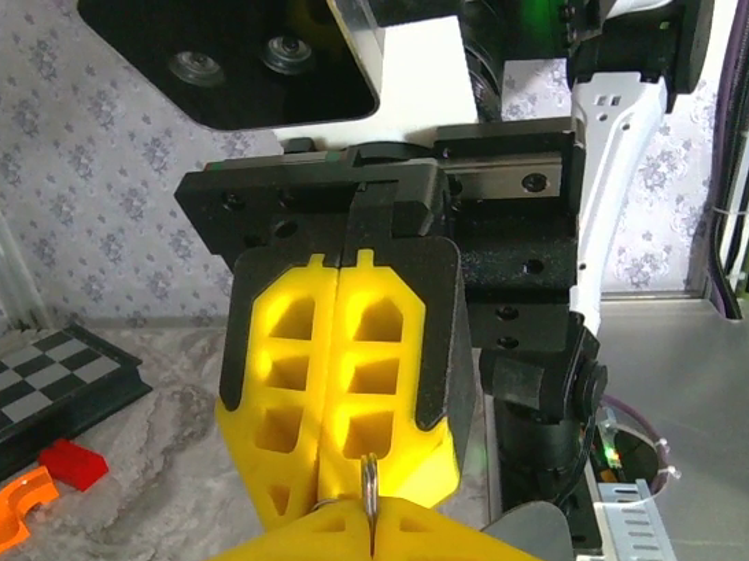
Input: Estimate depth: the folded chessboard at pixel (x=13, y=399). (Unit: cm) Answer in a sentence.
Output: The folded chessboard at pixel (x=13, y=399) lies at roughly 58.1 centimetres from the camera.
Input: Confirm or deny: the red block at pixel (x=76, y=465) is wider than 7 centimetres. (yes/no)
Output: No.
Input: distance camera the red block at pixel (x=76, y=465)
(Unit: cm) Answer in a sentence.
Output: The red block at pixel (x=76, y=465) is at a depth of 51.1 centimetres.
